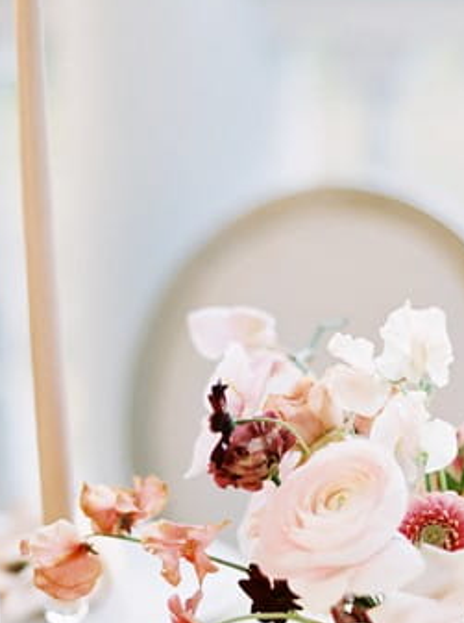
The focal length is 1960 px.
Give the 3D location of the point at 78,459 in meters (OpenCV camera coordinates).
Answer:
(-0.23, 0.23, 3.00)

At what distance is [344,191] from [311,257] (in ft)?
0.26

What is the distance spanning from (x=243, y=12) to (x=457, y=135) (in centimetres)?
439

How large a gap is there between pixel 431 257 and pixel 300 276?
155 millimetres

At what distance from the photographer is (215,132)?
2.75 metres

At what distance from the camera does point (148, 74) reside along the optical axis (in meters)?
2.72

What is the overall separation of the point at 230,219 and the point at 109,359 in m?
0.73

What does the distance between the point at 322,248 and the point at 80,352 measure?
0.84 m

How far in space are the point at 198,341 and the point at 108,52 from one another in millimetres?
1469

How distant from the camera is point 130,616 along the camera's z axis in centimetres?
149

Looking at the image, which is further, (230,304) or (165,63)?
(165,63)

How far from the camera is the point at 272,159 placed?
9.34 ft

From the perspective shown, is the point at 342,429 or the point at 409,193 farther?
the point at 409,193

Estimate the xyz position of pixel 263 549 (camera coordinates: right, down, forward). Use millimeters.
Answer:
(16, 123, 1011)

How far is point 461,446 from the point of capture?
1126mm

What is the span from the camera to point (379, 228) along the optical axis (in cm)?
204

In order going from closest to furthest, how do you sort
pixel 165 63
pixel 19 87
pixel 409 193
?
1. pixel 19 87
2. pixel 409 193
3. pixel 165 63

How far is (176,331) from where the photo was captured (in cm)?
209

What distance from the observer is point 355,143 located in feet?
18.2

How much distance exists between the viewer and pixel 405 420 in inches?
42.2

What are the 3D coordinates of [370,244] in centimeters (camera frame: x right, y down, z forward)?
(14, -7, 205)

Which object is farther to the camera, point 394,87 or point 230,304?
point 394,87

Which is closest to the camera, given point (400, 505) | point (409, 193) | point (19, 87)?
point (400, 505)
